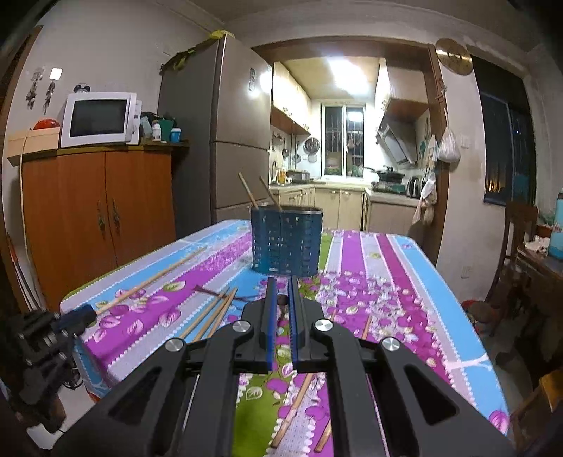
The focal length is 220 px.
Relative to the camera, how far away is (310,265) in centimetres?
43.3

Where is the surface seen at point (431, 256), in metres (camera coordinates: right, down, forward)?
(1.162, 0.184, 1.395)

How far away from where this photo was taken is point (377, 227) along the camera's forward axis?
1.68 meters

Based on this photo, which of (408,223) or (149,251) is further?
(408,223)

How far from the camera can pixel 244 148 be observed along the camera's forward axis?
1190 mm

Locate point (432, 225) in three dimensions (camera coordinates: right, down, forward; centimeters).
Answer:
(114.3, -5.7, 136.0)

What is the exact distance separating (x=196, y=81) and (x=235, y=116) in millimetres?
352

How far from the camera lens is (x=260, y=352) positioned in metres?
0.07

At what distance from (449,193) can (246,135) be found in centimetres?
142.1

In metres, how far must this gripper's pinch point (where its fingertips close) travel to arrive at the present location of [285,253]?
0.30

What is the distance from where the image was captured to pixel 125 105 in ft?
2.06

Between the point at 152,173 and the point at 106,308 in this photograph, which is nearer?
the point at 106,308

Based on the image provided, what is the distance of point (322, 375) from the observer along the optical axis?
0.20 metres

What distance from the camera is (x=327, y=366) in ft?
0.21

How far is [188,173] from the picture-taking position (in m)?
1.09

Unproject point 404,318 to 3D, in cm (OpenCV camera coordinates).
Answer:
(19.7, 14.0, 29.0)

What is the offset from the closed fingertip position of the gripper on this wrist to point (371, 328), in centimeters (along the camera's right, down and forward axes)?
(13.0, 10.6, 15.0)

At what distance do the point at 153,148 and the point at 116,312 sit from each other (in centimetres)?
89.0

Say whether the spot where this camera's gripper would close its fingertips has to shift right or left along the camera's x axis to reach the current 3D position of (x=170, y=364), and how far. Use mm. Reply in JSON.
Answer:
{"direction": "left", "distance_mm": 39}

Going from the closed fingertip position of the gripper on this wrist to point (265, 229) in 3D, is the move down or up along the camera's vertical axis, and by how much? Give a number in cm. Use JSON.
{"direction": "up", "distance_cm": 4.2}

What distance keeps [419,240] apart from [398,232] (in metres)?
0.21

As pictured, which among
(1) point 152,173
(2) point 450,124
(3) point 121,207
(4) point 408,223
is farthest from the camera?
(4) point 408,223

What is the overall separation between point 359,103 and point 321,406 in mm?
3996

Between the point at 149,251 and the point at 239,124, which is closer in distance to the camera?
the point at 149,251

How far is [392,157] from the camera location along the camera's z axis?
268.0 cm

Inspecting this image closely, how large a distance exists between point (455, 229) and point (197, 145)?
1.78 meters

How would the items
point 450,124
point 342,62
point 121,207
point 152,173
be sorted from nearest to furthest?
1. point 121,207
2. point 152,173
3. point 450,124
4. point 342,62
